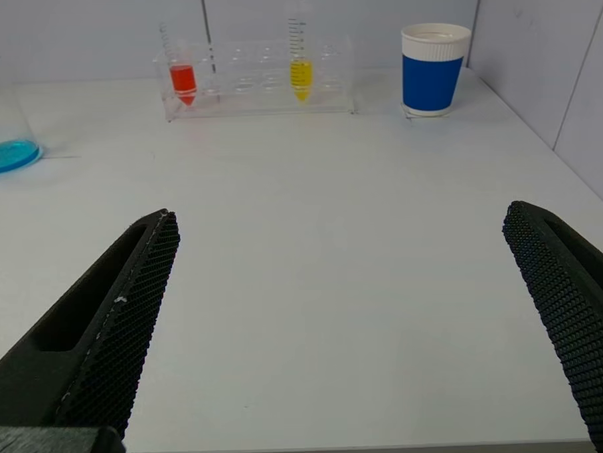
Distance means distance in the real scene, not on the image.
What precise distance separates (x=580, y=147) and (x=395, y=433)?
0.340 meters

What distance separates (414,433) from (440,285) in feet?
0.367

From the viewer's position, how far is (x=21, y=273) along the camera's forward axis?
0.327 m

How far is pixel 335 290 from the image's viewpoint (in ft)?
0.977

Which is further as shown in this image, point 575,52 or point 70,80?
point 70,80

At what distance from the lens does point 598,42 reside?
0.377 m

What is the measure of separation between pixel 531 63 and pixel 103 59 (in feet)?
1.975

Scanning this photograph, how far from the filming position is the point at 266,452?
21.0 cm

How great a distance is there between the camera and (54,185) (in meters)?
0.430

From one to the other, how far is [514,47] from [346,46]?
0.680ft

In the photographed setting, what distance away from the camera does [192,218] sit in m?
0.375

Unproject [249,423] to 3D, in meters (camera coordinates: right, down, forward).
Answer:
(-0.027, 0.102, 0.222)

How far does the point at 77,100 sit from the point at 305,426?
591 mm

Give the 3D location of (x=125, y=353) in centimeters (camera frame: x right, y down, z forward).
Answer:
(-3.6, 2.6, 8.9)

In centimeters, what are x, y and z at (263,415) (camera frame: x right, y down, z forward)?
(-2.0, 10.0, 22.6)

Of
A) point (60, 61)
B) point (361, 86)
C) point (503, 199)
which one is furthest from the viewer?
point (60, 61)

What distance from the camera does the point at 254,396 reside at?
0.235 meters

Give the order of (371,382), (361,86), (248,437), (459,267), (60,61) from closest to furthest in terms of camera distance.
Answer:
(248,437), (371,382), (459,267), (361,86), (60,61)

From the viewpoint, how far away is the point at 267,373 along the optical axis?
24.7 centimetres

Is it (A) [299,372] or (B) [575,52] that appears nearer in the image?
(A) [299,372]

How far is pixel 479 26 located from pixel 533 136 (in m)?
0.251

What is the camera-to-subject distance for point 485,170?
0.420 meters

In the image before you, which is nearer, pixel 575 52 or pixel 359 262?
pixel 359 262
